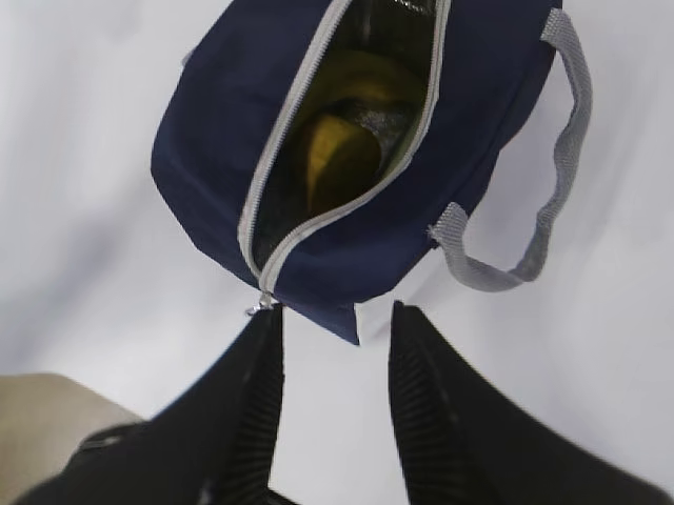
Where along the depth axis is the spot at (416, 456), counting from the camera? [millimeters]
94 millimeters
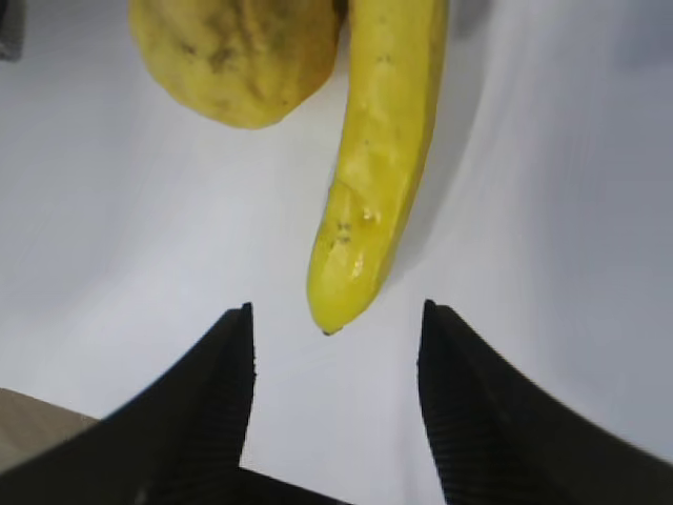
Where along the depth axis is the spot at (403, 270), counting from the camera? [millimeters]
241 millimeters
